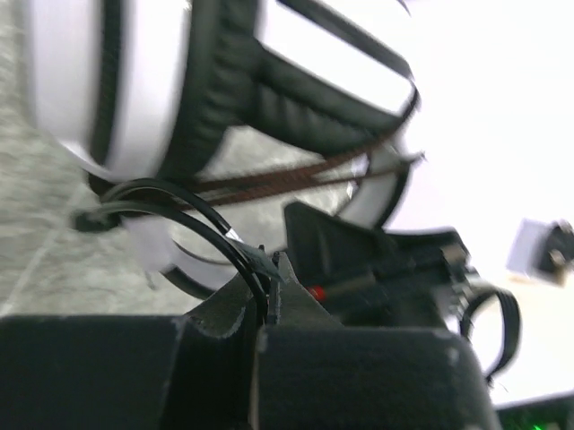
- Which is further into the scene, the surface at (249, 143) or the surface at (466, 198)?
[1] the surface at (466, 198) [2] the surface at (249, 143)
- [1] the surface at (466, 198)
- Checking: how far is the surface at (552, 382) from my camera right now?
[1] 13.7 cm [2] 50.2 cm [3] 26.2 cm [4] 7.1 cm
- [2] 50.2 cm
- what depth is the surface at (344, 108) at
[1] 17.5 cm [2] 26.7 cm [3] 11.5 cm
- [3] 11.5 cm
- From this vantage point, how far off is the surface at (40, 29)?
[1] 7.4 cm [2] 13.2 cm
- [1] 7.4 cm
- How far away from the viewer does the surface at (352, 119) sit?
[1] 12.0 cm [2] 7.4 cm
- [1] 12.0 cm
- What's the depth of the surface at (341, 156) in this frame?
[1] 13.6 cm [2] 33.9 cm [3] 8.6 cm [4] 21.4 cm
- [1] 13.6 cm
